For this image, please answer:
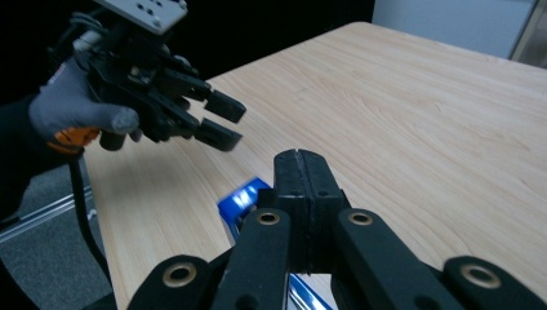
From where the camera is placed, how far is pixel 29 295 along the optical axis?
0.918 m

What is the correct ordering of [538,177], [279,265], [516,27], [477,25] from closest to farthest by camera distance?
[279,265] < [538,177] < [516,27] < [477,25]

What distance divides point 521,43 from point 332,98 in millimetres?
1177

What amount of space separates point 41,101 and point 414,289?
30.9 cm

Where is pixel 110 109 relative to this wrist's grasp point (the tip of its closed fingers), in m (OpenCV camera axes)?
(-0.140, -0.043, 0.113)

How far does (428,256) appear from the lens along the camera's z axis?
0.739 ft

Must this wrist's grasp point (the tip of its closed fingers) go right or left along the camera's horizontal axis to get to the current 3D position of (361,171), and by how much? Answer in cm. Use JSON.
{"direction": "right", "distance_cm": 8.7}

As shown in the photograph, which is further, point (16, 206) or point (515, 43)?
point (515, 43)

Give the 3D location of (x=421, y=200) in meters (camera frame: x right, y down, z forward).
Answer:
(0.140, 0.044, 0.264)

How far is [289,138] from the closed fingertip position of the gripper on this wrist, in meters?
0.246

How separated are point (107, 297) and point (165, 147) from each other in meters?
0.190

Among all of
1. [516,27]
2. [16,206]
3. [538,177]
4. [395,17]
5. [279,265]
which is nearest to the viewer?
[279,265]

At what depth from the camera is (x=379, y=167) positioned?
0.302m

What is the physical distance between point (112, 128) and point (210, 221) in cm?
12.2

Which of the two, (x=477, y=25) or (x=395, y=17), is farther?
(x=395, y=17)

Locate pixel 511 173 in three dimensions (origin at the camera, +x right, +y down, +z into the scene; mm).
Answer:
(235, 19, 274)

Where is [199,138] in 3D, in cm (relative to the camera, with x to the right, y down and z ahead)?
(-6.9, -1.5, 26.2)

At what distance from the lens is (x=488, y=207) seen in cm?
25.0

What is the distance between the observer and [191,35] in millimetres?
1038

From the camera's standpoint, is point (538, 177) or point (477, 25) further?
point (477, 25)

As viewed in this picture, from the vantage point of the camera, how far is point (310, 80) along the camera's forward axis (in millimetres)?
457

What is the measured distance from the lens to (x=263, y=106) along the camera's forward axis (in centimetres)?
41.7

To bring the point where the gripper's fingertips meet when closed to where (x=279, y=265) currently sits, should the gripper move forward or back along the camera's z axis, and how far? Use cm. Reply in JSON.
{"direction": "back", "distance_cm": 5.8}

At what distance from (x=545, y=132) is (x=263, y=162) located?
31.3cm

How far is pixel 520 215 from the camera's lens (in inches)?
9.50

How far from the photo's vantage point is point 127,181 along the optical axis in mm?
335
